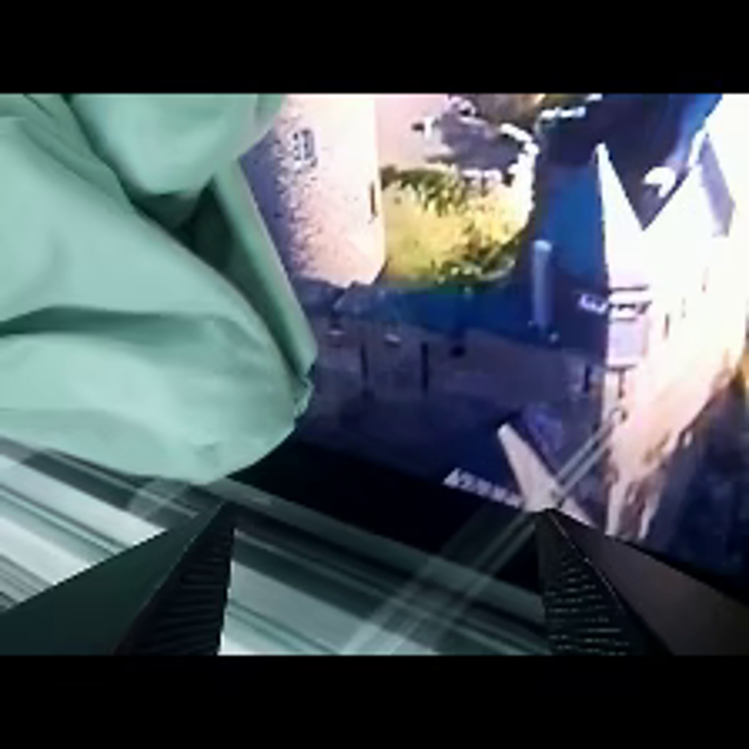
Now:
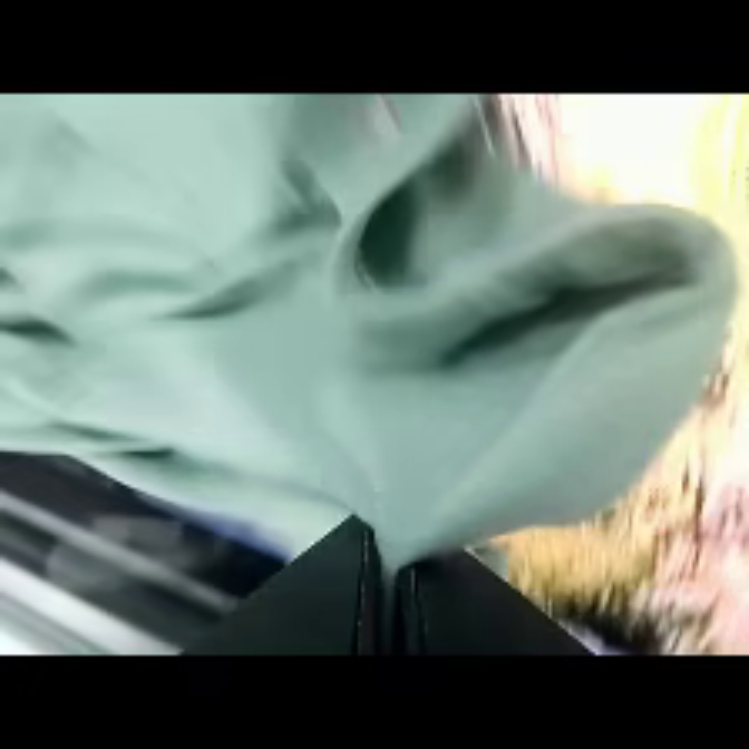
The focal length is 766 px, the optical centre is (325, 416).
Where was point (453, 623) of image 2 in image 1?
on the gripper
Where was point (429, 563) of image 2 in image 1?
on the gripper
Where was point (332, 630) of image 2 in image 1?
on the gripper
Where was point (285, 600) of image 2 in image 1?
on the gripper
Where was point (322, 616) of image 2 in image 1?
on the gripper
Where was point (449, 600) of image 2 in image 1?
on the gripper
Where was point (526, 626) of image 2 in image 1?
on the gripper
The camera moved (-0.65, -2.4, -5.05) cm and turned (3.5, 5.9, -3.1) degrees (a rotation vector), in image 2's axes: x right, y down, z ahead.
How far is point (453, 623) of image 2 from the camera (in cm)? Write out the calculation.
In image 1: it moves with the camera, so can't triangulate
Estimated depth ≈ 10.9 cm
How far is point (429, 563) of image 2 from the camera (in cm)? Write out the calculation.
In image 1: it moves with the camera, so can't triangulate
Estimated depth ≈ 13.0 cm
